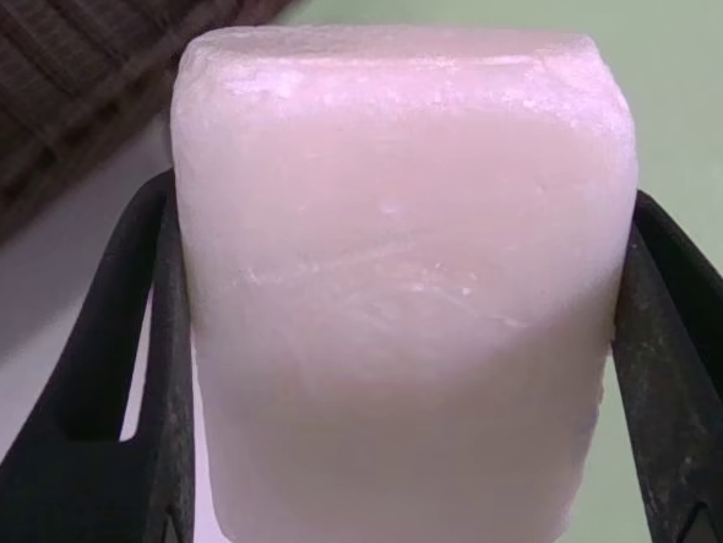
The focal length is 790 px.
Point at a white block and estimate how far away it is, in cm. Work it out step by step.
Position in the image: (405, 156)
Edges: (190, 297), (614, 297)
Span in the image = 614 − 190 = 424 px
Physical span ≈ 6.1 cm
Distance from the camera = focal length × physical span / span in the image = 790 × 6.1 / 424 = 11.4 cm
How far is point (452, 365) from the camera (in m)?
0.115
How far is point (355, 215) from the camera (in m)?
0.106
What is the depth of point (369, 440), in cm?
12.0
